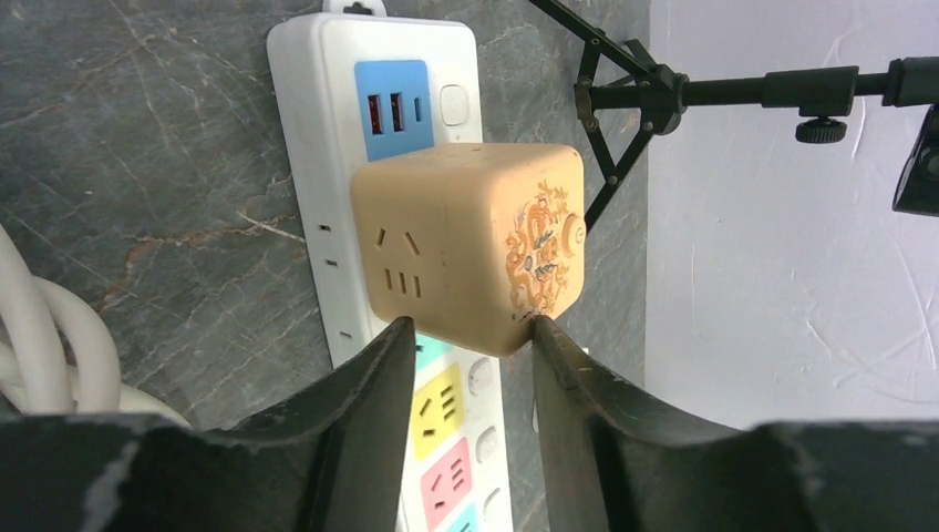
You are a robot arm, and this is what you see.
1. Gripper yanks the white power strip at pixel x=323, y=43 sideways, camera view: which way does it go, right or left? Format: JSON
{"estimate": "right"}
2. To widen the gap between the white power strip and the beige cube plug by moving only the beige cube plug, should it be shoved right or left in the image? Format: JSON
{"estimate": "right"}
